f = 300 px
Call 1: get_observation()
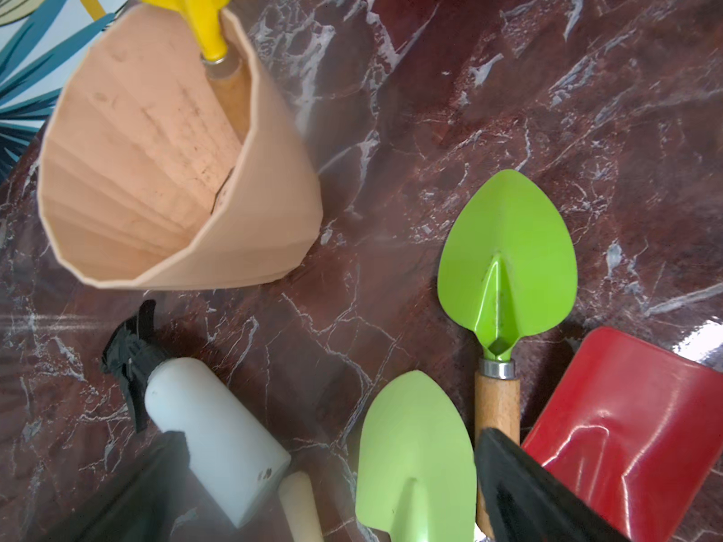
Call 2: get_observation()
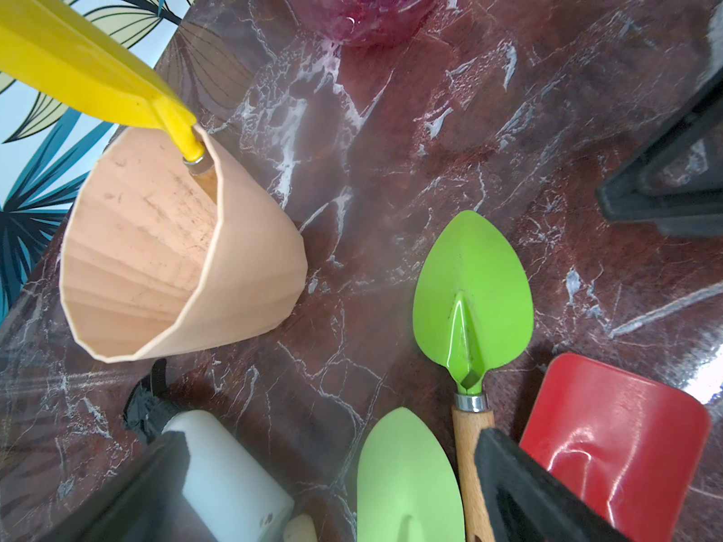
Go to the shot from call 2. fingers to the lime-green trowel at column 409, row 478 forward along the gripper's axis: 57 millimeters
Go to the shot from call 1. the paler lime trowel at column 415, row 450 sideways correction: Right by 54 millimeters
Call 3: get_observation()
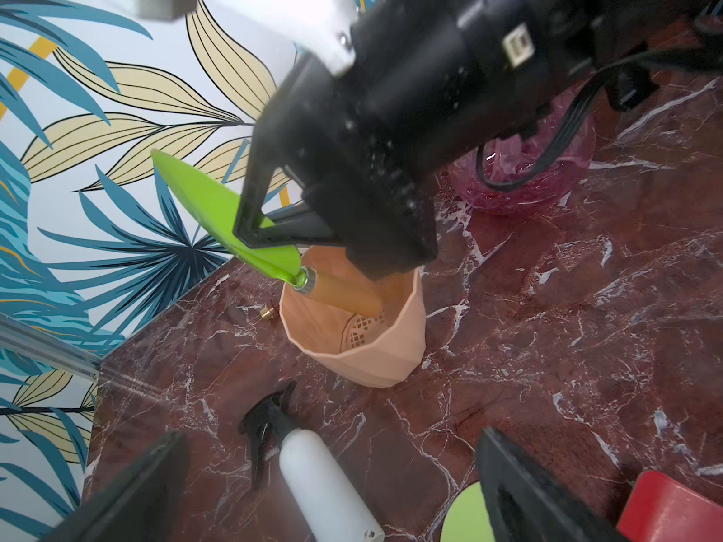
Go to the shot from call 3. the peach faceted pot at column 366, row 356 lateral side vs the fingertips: Right
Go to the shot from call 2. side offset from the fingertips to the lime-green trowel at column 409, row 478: Right by 52 millimeters
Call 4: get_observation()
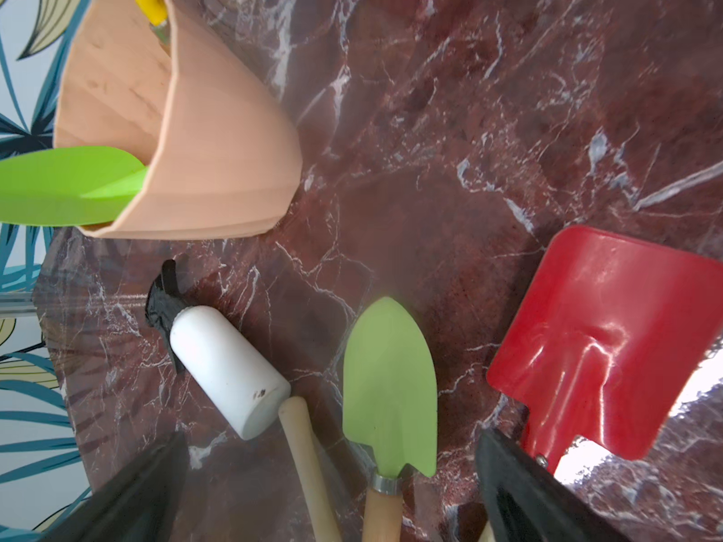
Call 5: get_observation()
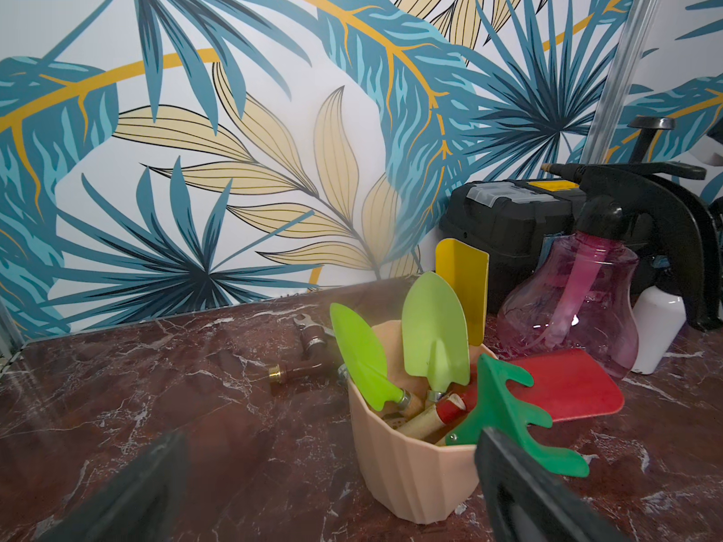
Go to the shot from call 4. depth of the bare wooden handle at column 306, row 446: 215 millimeters
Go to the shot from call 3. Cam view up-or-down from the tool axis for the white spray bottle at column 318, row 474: Down
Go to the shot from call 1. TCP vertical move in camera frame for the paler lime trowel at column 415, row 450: Down
